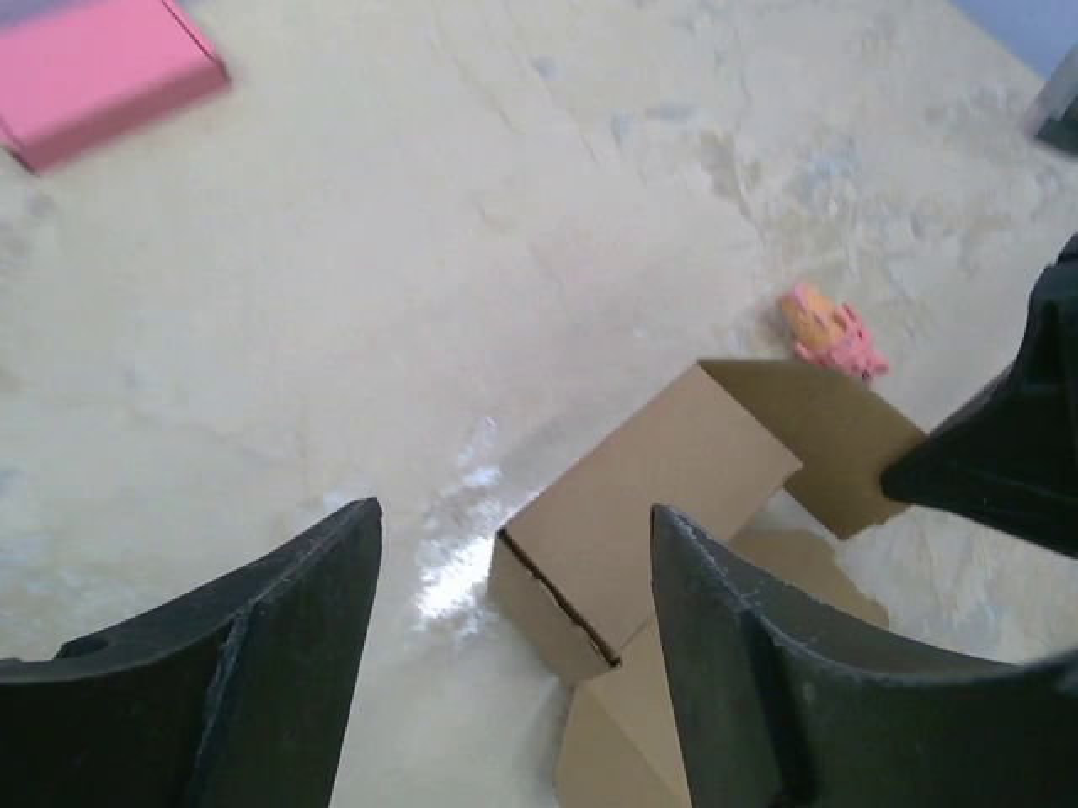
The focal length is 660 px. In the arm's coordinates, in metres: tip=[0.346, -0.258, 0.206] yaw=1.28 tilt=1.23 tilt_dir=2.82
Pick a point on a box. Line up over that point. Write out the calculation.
Box: pixel (95, 68)
Spot straight below the gripper: (495, 599)
Offset right in the picture: about -0.247 m
Offset up in the picture: about 0.301 m
Picture right, in the arm's axes = (cos(yaw), sin(yaw)) = (cos(1.28), sin(1.28)) = (0.287, 0.958)
Picture up, in the arm's axes = (-sin(yaw), cos(yaw)) = (-0.958, 0.287)
Move = offset right * picture right + offset up * picture up = -0.247 * (0.287, 0.958) + 0.301 * (-0.958, 0.287) = (-0.359, -0.150) m
Goal = tip + move = (0.346, -0.258) + (-0.359, -0.150) = (-0.013, -0.408) m
Distance to move = sqrt((-0.359)^2 + (-0.150)^2) = 0.389 m
Already lined up (within 0.02 m)? 0.389 >= 0.02, so no
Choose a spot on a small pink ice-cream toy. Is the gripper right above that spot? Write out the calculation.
Small pink ice-cream toy: pixel (832, 337)
Spot straight below the gripper: (495, 599)
Offset right in the picture: about 0.186 m
Offset up in the picture: about 0.143 m
Picture right, in the arm's axes = (cos(yaw), sin(yaw)) = (cos(1.28), sin(1.28)) = (0.287, 0.958)
Picture up, in the arm's axes = (-sin(yaw), cos(yaw)) = (-0.958, 0.287)
Move = offset right * picture right + offset up * picture up = 0.186 * (0.287, 0.958) + 0.143 * (-0.958, 0.287) = (-0.084, 0.219) m
Goal = tip + move = (0.346, -0.258) + (-0.084, 0.219) = (0.262, -0.039) m
Distance to move = sqrt((-0.084)^2 + 0.219^2) = 0.235 m
Lined up (within 0.02 m)? 0.235 >= 0.02, so no
